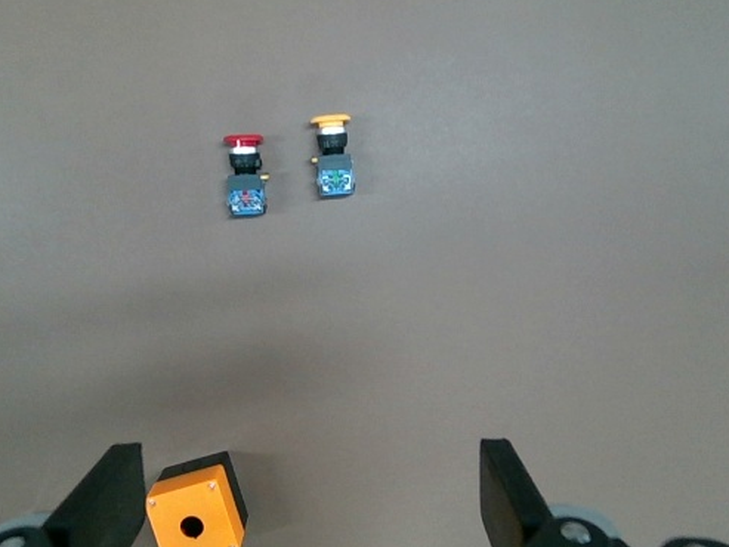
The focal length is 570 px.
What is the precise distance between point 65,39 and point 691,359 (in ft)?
2.349

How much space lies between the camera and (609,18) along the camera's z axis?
56.1 cm

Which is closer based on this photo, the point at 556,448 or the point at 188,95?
the point at 188,95

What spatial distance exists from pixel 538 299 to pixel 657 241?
0.447ft

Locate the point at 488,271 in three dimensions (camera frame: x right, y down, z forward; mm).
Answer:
(127, -3, 590)

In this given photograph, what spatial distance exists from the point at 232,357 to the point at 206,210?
0.151m

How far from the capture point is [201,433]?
596 millimetres

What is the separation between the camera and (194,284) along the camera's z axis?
57.4 cm

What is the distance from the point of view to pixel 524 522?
0.384 feet

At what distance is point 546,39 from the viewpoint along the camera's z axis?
1.838ft

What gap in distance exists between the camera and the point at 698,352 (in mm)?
615

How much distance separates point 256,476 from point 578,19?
0.570 m

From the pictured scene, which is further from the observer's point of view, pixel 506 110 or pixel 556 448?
pixel 556 448

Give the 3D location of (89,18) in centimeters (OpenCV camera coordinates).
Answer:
(-26.7, -24.8, 53.2)

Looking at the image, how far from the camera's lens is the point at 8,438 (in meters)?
0.585

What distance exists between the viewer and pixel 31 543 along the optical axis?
0.106 metres

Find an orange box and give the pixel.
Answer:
(195, 512)
